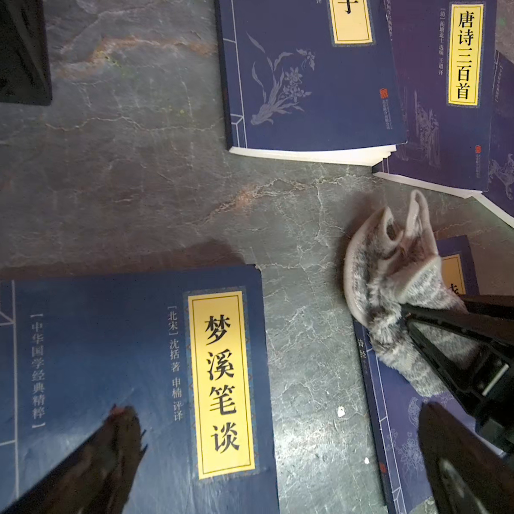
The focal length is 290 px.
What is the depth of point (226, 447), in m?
0.159
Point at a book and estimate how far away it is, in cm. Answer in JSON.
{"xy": [150, 341], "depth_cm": 15.4}
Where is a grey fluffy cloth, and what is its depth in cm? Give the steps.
Pixel: (392, 258)
Endpoints: (355, 317), (444, 285)
Apparent span = sqrt((444 - 355)**2 + (317 - 285)**2) = 95 px
Real span ~ 6.5 cm
Depth = focal length * real span / apparent span = 290 * 6.5 / 95 = 19.8 cm
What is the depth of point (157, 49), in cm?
18.3
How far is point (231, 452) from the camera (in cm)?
15.9
